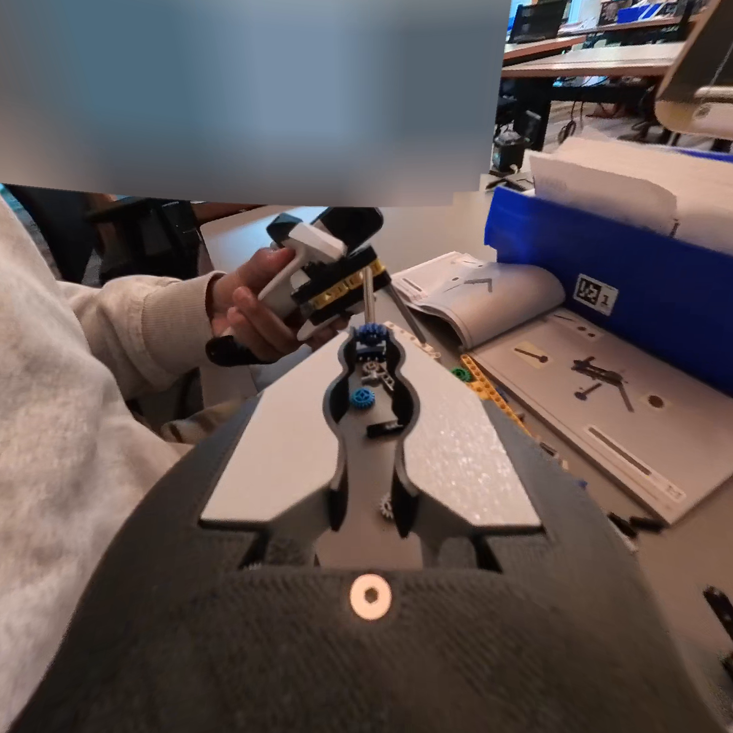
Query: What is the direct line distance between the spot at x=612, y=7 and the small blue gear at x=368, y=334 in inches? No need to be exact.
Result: 245 inches
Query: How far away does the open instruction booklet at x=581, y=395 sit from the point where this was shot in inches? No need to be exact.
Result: 11 inches
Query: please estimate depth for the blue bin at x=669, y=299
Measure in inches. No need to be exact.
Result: 10 inches
